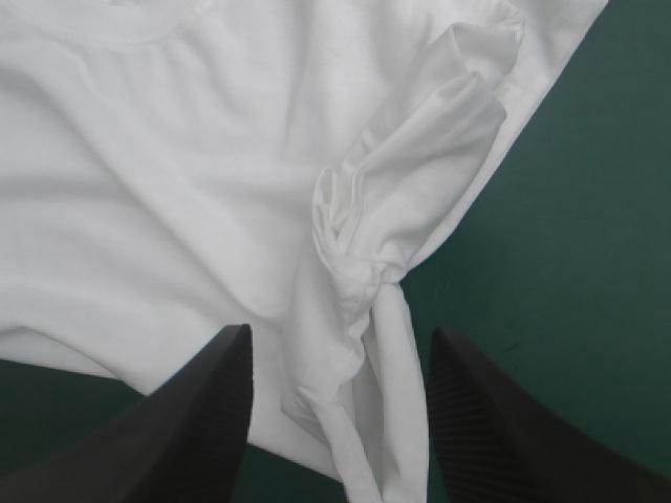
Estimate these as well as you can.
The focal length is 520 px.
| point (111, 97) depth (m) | 0.28 |
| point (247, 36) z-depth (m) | 0.26 |
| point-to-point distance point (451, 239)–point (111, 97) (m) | 0.19 |
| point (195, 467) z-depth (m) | 0.08 |
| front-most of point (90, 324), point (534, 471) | point (534, 471) |
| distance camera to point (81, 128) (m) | 0.28 |
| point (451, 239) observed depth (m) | 0.26 |
